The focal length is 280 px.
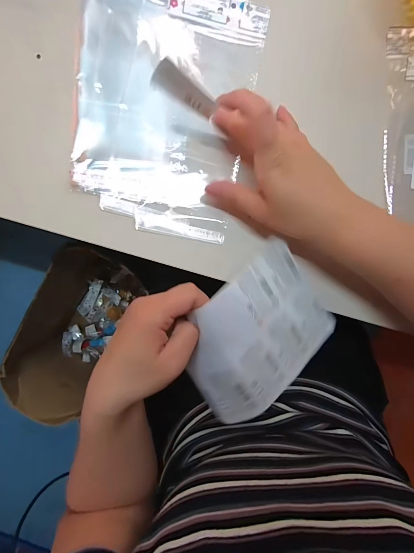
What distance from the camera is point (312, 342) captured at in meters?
0.296

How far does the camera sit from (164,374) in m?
0.223

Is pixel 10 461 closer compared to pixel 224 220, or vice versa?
pixel 224 220

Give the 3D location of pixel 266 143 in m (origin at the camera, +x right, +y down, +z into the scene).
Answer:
(0.048, -0.106, 0.225)

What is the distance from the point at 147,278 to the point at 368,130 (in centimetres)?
56.6

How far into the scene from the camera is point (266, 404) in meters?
0.270

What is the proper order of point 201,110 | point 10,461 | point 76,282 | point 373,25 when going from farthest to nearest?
point 10,461 → point 76,282 → point 373,25 → point 201,110

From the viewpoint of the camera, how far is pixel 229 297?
0.811 ft

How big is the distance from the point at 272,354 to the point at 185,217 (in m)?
0.162

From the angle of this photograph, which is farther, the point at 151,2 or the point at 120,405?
the point at 151,2

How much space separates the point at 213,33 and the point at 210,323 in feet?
0.932

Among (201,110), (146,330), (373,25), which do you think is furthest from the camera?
(373,25)

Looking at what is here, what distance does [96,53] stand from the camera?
0.922ft

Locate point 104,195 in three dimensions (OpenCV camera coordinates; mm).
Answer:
(-104, -82, 285)

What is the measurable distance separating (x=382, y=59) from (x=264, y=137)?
0.605ft

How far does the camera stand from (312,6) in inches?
11.07

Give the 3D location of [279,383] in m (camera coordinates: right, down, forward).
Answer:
(0.072, 0.105, 0.277)

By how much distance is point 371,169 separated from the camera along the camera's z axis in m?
0.301

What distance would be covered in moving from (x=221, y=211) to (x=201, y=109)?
0.311 feet

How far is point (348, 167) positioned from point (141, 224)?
0.760 feet

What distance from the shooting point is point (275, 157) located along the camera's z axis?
23.0cm

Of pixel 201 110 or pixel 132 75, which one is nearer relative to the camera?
pixel 201 110

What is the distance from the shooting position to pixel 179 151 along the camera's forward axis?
0.293m
